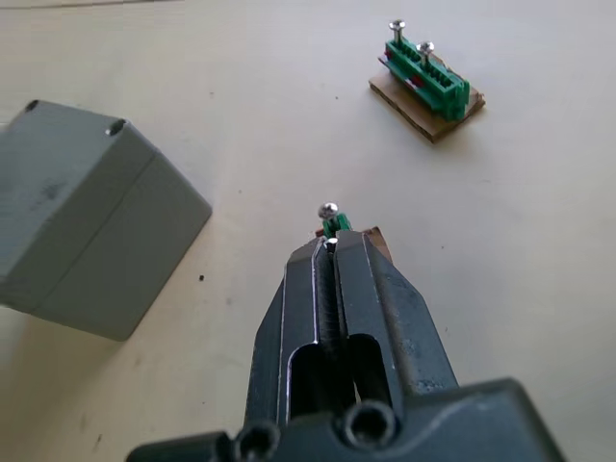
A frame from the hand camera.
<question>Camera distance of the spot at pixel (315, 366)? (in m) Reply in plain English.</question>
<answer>Looking through the camera, the spot at pixel (315, 366) is about 0.065 meters away.</answer>
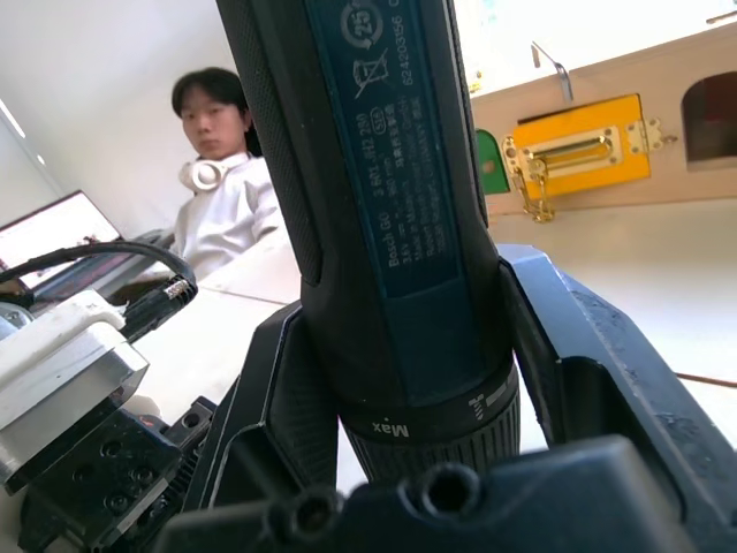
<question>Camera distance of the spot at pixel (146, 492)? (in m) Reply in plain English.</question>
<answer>Looking through the camera, the spot at pixel (146, 492) is about 0.142 meters away.</answer>
